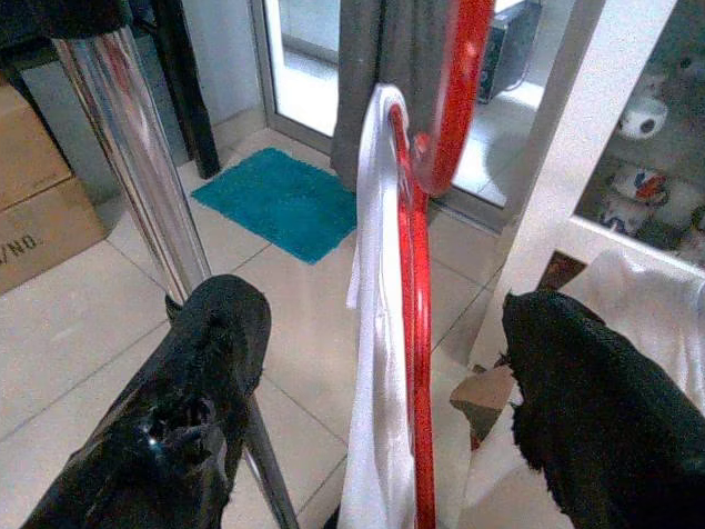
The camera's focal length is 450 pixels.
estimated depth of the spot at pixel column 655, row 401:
6.3 cm
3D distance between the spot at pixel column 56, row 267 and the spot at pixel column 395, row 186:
120.9 cm
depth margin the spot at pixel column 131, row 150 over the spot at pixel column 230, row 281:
4.0 cm
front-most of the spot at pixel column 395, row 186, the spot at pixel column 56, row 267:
the spot at pixel column 395, row 186
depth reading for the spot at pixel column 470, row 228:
120.7 cm
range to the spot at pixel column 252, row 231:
119.4 cm
